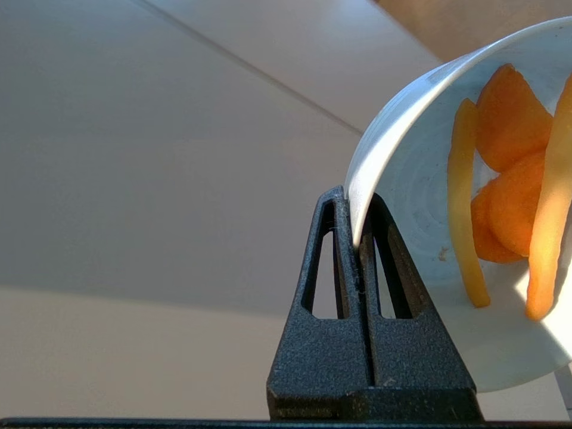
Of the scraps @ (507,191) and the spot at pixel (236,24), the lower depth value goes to the scraps @ (507,191).
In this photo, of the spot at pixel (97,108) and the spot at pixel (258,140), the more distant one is the spot at pixel (258,140).
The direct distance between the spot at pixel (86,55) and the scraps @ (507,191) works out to 25.5 centimetres.
